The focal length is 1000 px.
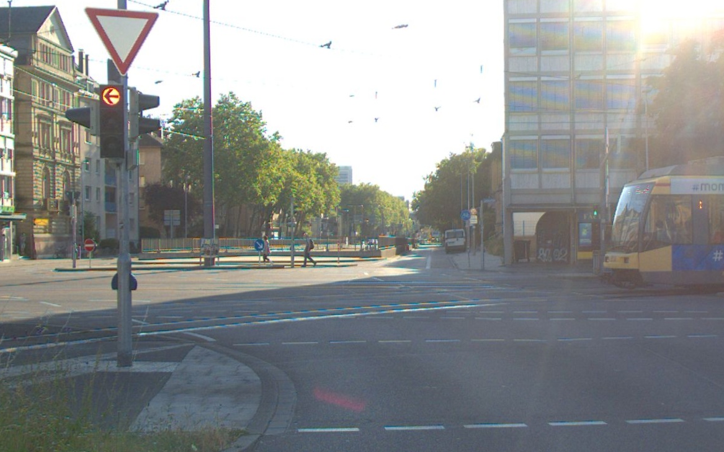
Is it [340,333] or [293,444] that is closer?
[293,444]

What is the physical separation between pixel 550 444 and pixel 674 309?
13.4 meters

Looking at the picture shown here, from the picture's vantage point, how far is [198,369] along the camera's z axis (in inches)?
458

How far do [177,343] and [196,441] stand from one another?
26.5 ft

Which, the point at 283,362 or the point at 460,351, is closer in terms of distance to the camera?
the point at 283,362

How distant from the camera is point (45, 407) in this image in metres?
5.90

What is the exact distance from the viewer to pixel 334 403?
928 centimetres

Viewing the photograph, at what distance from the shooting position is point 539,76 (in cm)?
5473

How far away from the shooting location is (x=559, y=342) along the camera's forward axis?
47.6 feet

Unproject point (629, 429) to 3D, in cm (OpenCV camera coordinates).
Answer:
(216, 157, 795)

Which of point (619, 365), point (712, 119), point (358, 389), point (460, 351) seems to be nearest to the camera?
point (358, 389)

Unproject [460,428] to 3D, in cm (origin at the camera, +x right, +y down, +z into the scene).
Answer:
(79, 156, 804)

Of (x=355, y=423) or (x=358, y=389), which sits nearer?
(x=355, y=423)

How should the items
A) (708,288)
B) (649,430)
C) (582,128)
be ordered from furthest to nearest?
(582,128) → (708,288) → (649,430)

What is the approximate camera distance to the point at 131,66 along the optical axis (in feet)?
39.0

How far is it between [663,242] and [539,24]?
31.3 metres

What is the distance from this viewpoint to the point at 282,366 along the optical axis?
12157 mm

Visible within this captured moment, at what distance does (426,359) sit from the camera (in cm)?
1268

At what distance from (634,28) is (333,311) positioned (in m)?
38.4

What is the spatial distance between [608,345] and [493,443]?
7075 mm

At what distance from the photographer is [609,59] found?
54.1 meters

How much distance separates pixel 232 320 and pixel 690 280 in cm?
1271

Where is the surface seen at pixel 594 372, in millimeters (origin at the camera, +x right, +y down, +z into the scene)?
(2633, 1596, 11210)
